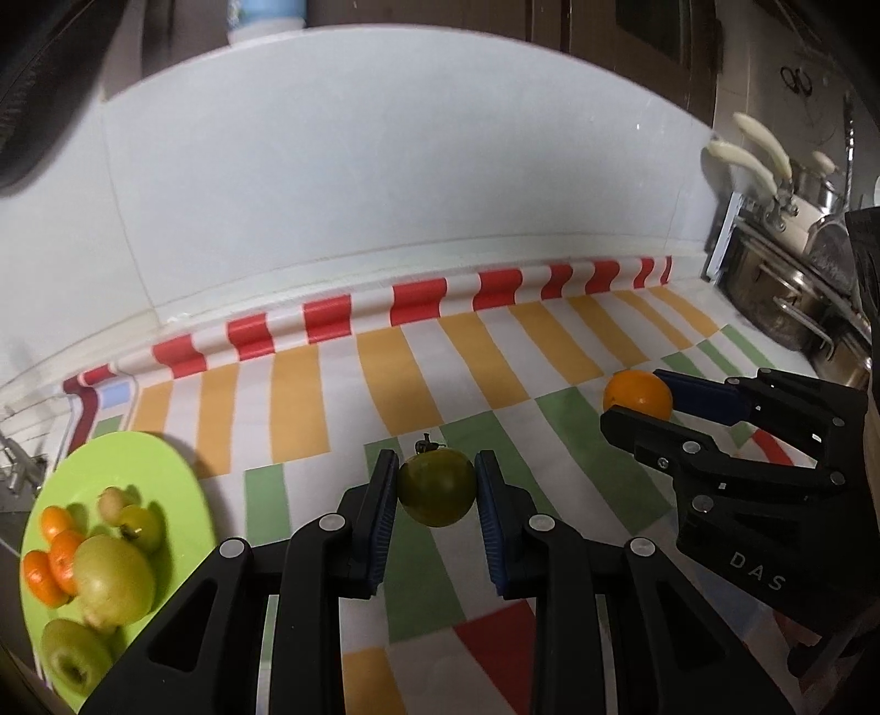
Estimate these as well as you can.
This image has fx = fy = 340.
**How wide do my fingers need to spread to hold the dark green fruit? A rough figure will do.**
28 millimeters

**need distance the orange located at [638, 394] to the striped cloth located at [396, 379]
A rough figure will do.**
159 millimeters

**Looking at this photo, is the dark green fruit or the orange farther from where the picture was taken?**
the orange

